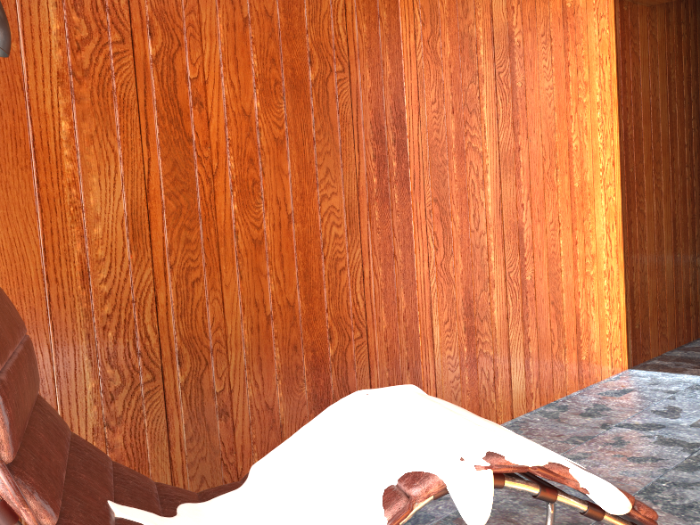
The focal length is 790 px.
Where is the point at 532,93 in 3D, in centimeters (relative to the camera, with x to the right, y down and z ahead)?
(81, -75, 355)

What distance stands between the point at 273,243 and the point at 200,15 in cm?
70

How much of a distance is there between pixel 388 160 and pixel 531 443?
1545mm

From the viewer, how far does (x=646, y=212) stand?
4406mm

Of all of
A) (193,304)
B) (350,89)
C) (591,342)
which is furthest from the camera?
(591,342)

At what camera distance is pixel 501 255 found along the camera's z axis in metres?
3.37

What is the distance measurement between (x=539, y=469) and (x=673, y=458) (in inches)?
68.5

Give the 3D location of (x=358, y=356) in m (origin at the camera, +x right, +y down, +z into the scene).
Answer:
(0.03, 0.32, 2.74)

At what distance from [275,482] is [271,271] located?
0.96 m

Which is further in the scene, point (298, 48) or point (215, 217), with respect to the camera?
point (298, 48)

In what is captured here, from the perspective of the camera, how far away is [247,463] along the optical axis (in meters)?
2.38

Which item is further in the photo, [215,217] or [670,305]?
[670,305]

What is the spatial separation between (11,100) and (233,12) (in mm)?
749

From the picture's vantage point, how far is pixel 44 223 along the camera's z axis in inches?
76.0

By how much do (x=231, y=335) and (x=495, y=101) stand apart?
5.40 feet

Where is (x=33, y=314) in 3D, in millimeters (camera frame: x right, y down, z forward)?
(-768, 126, 1909)

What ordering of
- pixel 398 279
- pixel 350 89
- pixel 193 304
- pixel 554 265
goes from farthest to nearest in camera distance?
pixel 554 265 > pixel 398 279 > pixel 350 89 > pixel 193 304

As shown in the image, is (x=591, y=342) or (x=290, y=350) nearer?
(x=290, y=350)

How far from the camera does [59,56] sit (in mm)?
1961

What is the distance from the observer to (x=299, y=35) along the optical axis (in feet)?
8.33

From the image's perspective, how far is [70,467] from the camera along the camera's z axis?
1379mm

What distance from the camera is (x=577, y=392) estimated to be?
3.82 meters

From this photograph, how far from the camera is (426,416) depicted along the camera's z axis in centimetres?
155
